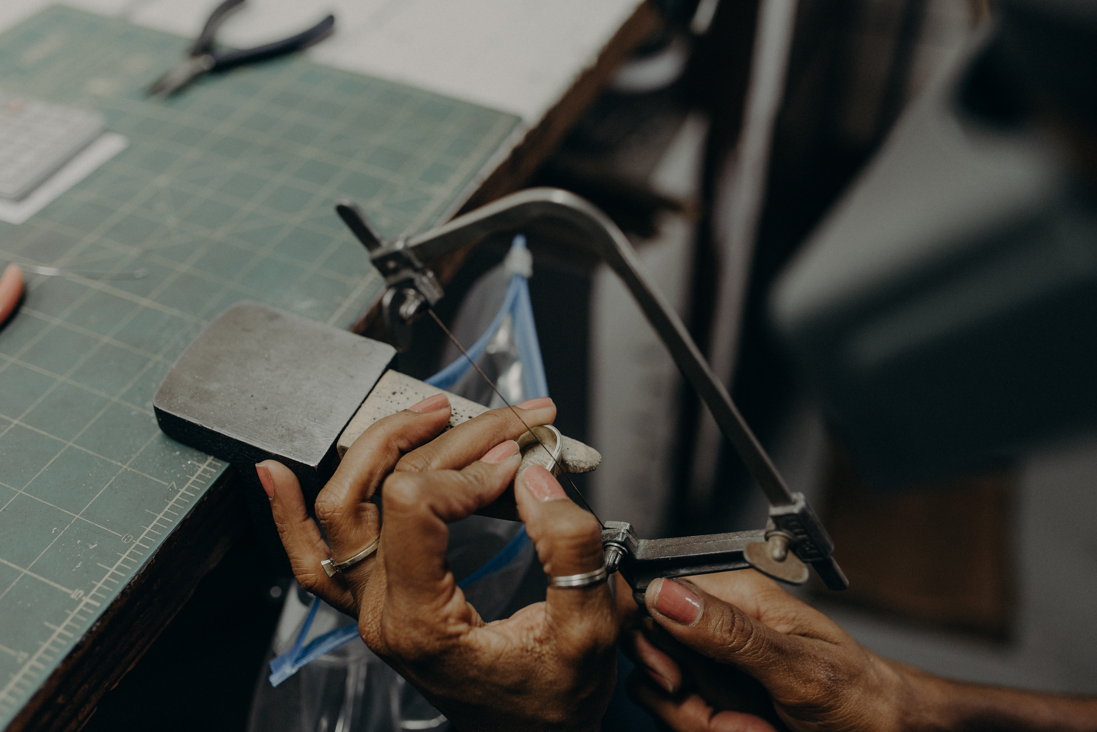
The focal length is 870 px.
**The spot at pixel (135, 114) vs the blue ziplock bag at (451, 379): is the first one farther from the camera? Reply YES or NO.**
YES.

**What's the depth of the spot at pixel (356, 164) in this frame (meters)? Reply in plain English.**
From the lens, the spot at pixel (356, 164) is about 0.461 m away.

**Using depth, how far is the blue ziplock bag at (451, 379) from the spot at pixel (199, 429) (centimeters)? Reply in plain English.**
The segment joining the blue ziplock bag at (451, 379) and the spot at pixel (199, 429) has a length of 9.9 cm.

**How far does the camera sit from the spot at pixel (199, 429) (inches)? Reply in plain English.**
The spot at pixel (199, 429) lies at roughly 12.4 in from the camera.

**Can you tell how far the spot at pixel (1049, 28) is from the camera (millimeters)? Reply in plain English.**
The spot at pixel (1049, 28) sits 345 mm from the camera.

